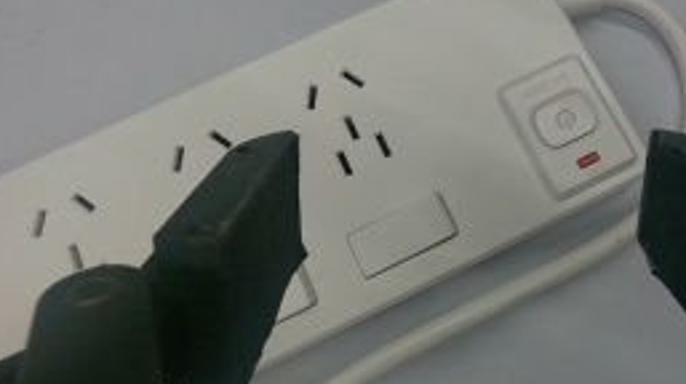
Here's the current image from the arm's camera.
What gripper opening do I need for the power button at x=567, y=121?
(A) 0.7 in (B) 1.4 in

(A)

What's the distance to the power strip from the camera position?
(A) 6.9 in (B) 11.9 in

(A)

